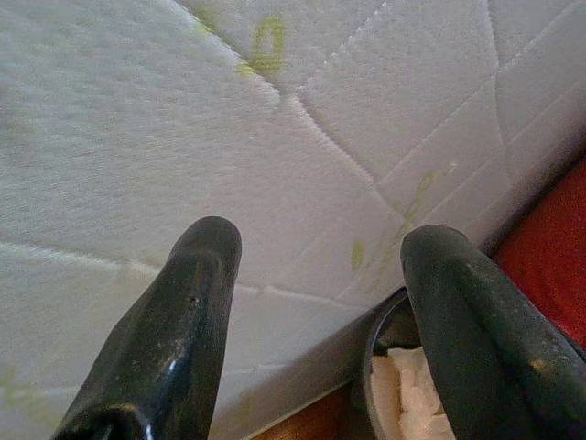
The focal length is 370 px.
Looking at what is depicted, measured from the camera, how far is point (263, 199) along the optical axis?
171 mm

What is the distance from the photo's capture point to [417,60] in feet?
0.547

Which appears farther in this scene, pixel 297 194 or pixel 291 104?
pixel 297 194

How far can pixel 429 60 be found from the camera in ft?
0.565

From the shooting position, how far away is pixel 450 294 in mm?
73

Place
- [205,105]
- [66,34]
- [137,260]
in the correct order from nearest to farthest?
[66,34] < [205,105] < [137,260]

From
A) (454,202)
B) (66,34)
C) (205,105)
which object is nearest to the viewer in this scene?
(66,34)

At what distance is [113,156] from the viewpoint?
0.390 ft

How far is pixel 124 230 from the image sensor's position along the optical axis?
143 mm

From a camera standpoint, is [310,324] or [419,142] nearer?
[419,142]

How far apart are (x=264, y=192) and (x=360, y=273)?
0.510ft

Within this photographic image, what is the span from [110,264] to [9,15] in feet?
0.314

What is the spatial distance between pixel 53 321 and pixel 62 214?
6.3 cm

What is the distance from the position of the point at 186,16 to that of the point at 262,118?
1.77 inches

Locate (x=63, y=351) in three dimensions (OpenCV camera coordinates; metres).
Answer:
(-0.112, 0.062, 0.177)

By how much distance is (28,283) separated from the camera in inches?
5.48

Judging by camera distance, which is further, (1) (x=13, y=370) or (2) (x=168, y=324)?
(1) (x=13, y=370)

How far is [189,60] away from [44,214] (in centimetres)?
7.0

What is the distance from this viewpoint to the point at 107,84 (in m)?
0.103

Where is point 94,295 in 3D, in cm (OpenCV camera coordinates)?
(-8.8, 3.2, 16.1)

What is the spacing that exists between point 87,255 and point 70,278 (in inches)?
0.55

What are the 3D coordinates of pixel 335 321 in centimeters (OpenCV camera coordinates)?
(3.8, 9.3, 34.7)

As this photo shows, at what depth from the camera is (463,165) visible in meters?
0.274
